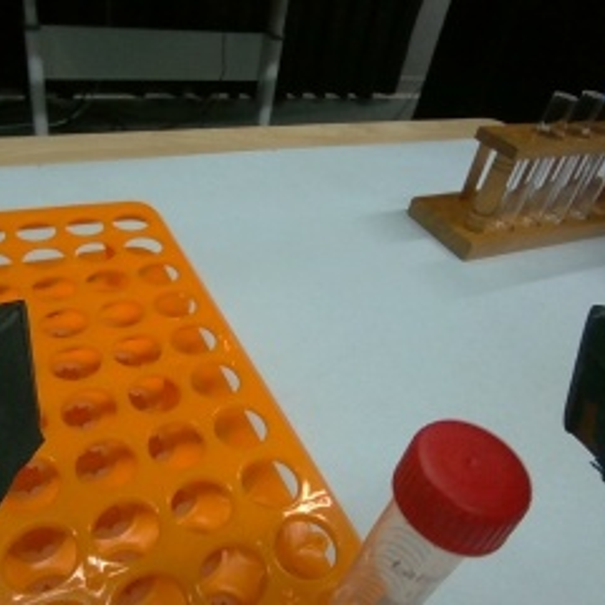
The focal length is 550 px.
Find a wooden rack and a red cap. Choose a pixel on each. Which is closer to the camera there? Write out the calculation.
Wooden rack: pixel (455, 215), depth ≈ 40.8 cm
Red cap: pixel (462, 485), depth ≈ 8.8 cm
Comparison: 8.8 < 40.8
Answer: red cap
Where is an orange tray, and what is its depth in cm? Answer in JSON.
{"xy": [170, 507], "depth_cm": 15.7}
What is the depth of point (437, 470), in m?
0.09
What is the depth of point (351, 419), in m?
0.26
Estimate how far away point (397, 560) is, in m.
0.10
